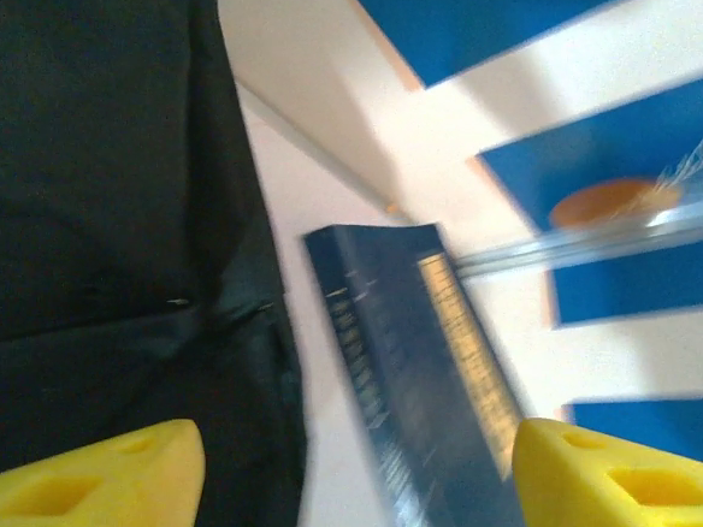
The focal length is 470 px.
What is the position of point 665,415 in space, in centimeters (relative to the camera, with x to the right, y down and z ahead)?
(40.6, 19.7, 60.6)

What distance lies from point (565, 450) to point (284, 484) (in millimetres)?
251

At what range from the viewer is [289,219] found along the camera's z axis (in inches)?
17.93

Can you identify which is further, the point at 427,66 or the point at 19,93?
the point at 427,66

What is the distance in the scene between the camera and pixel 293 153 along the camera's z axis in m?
0.48

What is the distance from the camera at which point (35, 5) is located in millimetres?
174

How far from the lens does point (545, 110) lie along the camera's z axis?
1.600 ft

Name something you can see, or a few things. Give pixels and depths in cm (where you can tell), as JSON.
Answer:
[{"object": "book", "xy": [409, 378]}, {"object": "backpack", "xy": [86, 160], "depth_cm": 18.7}]

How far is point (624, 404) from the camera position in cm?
63.6

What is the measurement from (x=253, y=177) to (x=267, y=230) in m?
0.03

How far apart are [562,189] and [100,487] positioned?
0.65 meters

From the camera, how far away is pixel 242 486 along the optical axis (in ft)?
0.91

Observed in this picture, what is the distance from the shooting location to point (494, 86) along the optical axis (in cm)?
46.0

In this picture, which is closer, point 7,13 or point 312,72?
point 7,13

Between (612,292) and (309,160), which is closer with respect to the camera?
(309,160)

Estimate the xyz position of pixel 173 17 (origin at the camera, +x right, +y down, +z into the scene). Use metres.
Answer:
(-0.084, -0.117, 0.223)

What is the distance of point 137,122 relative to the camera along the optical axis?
20.7 cm

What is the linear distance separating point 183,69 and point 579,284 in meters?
0.67
